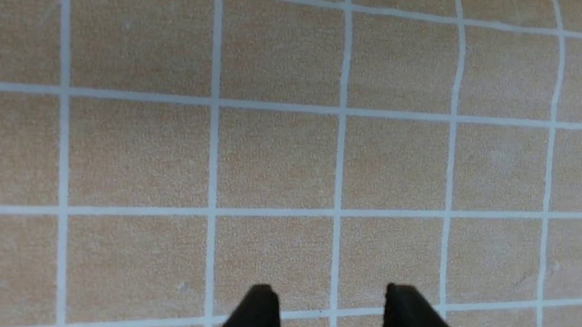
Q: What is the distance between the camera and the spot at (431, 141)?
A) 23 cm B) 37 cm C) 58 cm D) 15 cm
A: A)
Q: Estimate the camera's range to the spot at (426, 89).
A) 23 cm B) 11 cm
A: A)
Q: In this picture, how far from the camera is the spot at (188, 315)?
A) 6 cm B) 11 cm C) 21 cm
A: C)
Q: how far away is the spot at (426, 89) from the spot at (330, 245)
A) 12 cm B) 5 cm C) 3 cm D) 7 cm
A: D)
